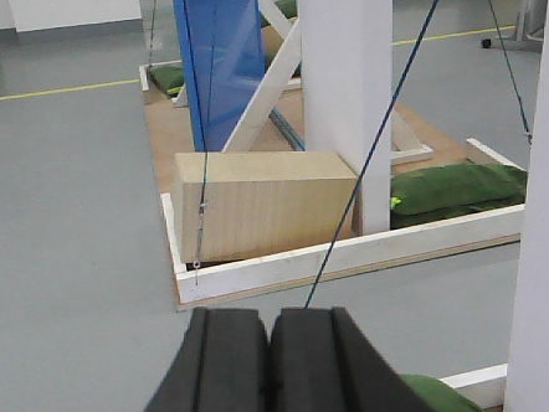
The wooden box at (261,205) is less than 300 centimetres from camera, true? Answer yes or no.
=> Yes
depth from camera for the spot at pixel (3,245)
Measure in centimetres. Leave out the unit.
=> 207
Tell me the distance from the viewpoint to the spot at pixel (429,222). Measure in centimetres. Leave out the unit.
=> 180
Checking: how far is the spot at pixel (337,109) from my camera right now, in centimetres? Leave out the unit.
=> 181
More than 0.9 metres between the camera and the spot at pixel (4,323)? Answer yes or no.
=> Yes
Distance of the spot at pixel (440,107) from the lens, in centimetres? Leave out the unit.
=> 299
